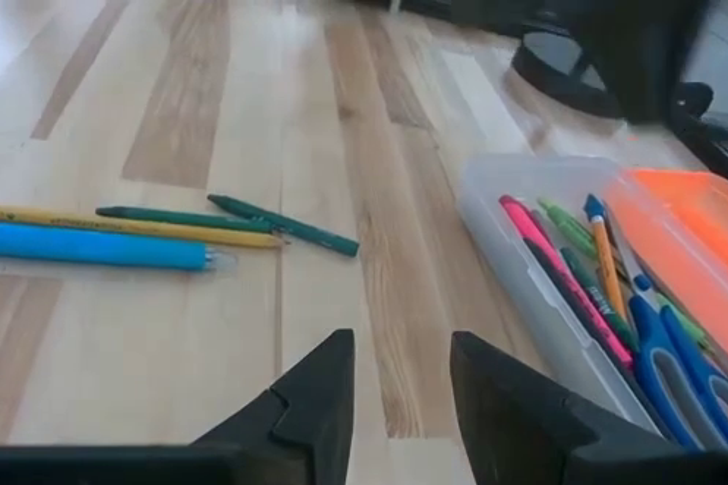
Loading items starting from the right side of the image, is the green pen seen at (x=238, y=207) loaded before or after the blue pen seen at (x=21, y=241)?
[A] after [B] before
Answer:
[B]
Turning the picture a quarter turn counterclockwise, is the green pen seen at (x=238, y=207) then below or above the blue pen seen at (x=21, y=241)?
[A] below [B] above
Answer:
[B]
